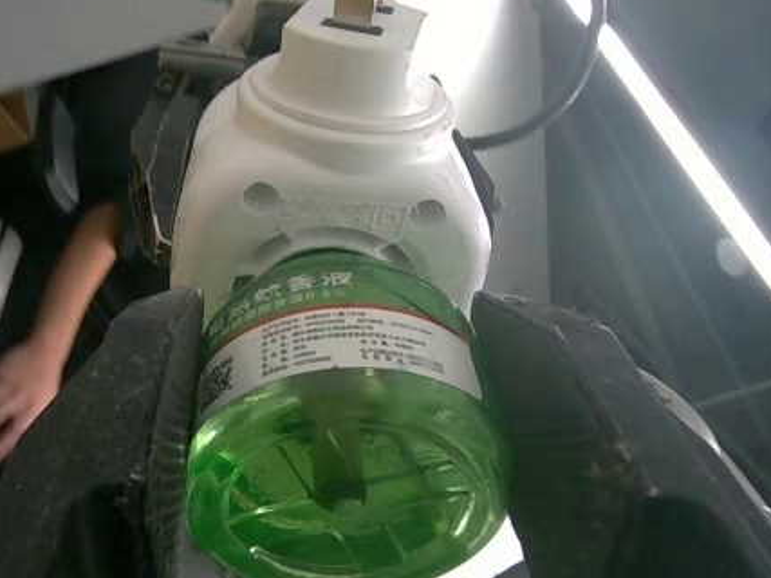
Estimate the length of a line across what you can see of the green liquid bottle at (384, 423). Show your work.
Real size ≈ 3.3 cm
Opposite edges: (199, 423), (488, 423)
Apparent size = 488 - 199 = 289 px
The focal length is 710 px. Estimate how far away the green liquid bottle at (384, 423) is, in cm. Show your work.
Distance from the camera = focal length · real size / apparent size = 710 · 3.3 / 289 = 8.1 cm
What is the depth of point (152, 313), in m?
0.09
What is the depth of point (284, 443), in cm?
8.3
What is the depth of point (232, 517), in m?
0.09
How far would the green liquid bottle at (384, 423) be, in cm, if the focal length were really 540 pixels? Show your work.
Distance from the camera = focal length · real size / apparent size = 540 · 3.3 / 289 = 6.2 cm
